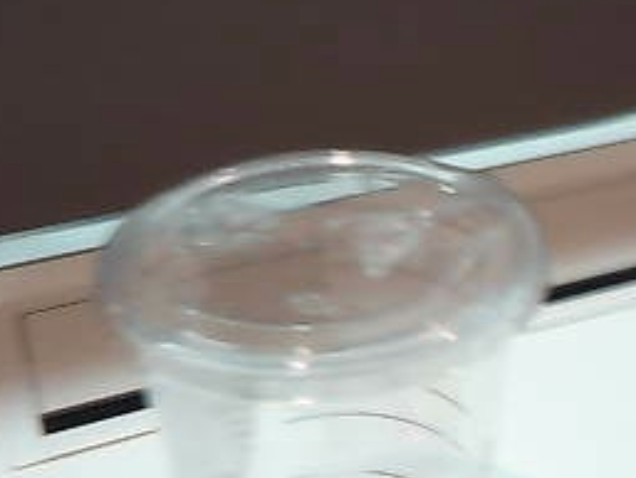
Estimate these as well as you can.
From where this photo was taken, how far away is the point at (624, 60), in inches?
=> About 23 inches.
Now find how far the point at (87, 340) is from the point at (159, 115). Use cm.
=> My estimate is 11 centimetres.
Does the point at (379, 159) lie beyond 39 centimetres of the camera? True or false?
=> false
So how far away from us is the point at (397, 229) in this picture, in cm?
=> I'd estimate 24 centimetres.
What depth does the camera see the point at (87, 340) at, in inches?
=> I'd say 19 inches.
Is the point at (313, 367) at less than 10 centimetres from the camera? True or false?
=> false
